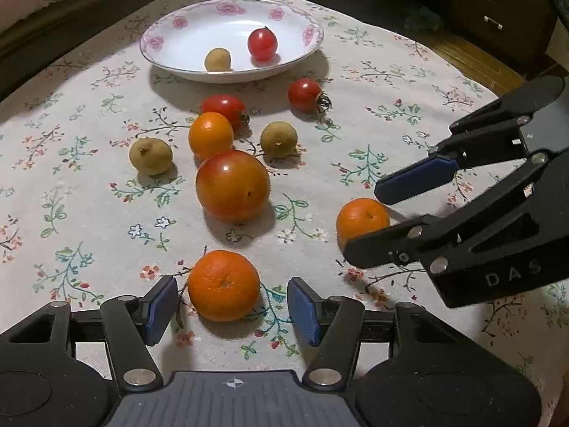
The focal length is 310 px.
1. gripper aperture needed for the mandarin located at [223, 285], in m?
0.034
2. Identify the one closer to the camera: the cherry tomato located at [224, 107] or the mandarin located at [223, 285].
mandarin
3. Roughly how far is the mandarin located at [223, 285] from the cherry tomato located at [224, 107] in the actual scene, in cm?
14.2
